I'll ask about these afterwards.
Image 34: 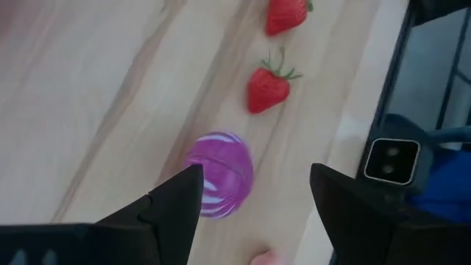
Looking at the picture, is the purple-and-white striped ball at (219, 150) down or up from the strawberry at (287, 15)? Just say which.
Down.

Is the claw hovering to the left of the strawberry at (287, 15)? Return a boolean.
True

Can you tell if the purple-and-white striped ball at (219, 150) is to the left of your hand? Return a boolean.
True

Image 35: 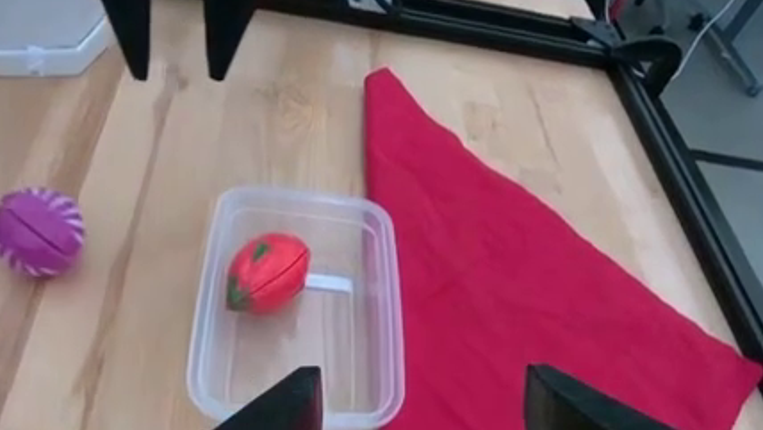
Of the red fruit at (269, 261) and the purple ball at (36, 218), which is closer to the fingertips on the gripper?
The red fruit.

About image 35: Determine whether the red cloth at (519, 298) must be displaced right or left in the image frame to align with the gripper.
Left.

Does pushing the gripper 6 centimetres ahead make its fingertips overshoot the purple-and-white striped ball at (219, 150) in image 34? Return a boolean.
True

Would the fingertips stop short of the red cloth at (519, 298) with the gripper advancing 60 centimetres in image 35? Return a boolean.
False

